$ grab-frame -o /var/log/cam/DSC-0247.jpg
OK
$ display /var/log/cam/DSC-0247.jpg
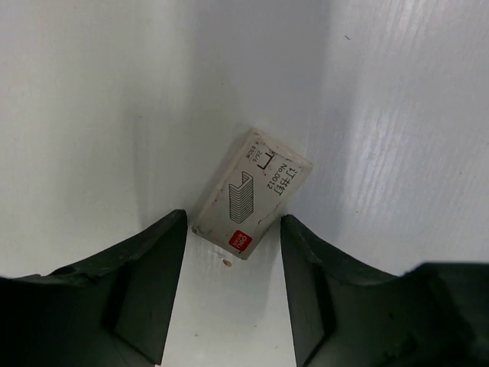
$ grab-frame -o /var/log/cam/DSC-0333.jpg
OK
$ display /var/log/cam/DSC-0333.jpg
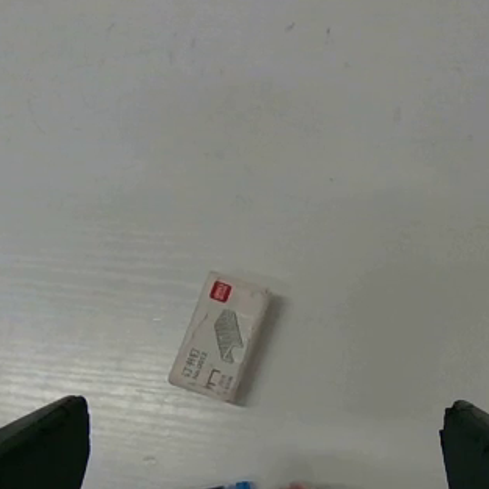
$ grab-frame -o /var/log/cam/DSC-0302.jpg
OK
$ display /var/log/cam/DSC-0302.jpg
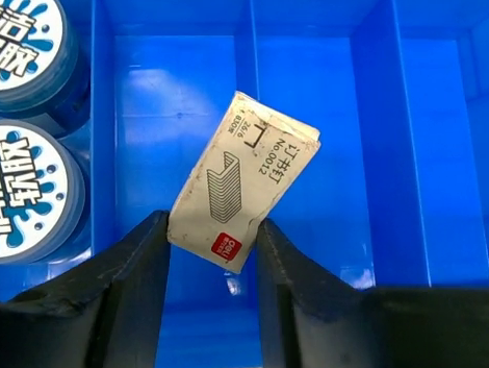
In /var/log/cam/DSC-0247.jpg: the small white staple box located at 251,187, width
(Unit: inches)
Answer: It measures about 1.2 inches.
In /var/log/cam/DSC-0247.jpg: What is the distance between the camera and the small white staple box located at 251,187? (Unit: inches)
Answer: 5.2 inches or so.
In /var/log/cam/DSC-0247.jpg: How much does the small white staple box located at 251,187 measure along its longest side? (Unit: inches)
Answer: It measures roughly 2.2 inches.
